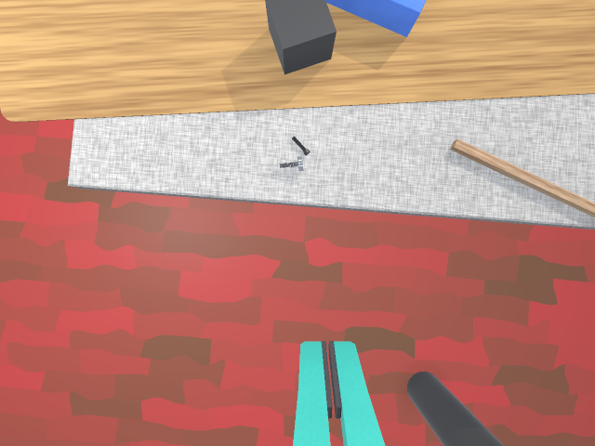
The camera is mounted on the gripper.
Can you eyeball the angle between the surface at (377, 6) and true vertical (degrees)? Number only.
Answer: 0
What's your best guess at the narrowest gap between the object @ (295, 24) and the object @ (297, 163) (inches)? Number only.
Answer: 3.4
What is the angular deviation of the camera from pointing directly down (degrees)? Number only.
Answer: 2
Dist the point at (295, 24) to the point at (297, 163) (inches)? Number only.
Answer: 4.8
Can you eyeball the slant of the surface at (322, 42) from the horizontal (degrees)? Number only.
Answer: 90
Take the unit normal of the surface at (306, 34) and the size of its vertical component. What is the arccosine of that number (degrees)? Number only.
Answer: 1
